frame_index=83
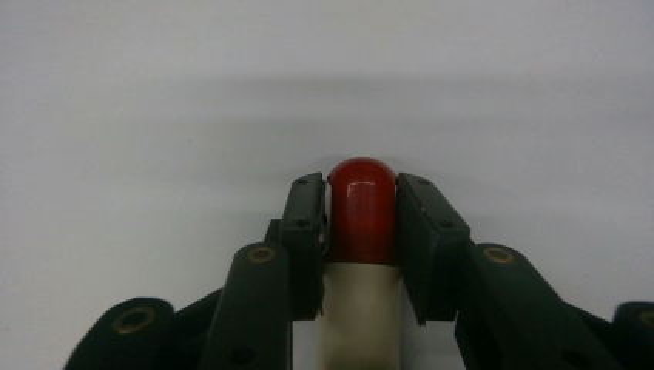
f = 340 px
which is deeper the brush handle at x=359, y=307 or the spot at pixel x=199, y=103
The spot at pixel x=199, y=103
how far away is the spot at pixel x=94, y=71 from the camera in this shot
13.9 centimeters
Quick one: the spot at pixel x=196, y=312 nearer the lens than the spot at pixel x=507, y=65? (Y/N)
Y
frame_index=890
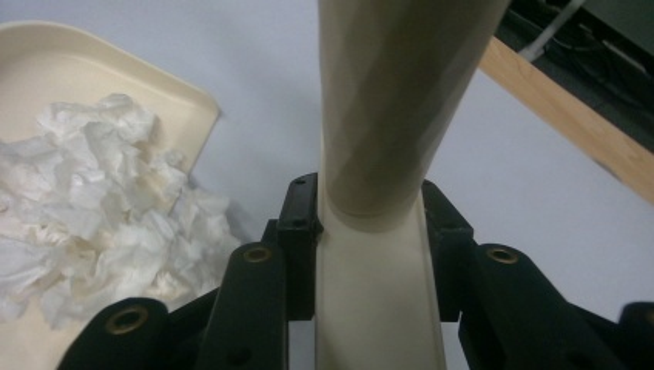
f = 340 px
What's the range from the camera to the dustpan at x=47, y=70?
19.7 centimeters
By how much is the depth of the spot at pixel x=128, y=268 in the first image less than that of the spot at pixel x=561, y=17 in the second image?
119.4 centimeters
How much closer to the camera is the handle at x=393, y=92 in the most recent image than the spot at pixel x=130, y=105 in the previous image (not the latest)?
8.4 centimeters
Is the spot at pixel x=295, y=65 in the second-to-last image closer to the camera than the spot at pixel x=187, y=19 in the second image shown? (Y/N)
Y
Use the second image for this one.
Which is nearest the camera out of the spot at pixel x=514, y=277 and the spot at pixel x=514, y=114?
The spot at pixel x=514, y=277
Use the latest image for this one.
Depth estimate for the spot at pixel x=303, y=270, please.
8.1 centimeters
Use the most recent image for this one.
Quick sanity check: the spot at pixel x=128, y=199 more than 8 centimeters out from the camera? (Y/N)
Y
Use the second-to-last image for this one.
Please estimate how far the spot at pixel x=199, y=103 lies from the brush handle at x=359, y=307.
10.1 centimeters
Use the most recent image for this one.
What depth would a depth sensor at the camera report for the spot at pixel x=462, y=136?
24.8 centimeters
